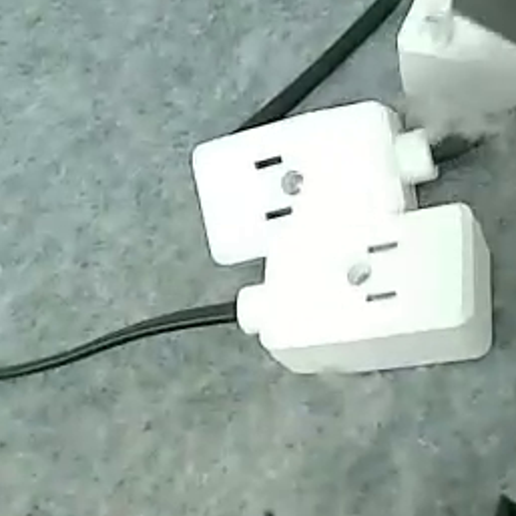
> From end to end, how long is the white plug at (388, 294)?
~5.8 cm
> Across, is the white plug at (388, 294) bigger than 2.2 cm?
Yes
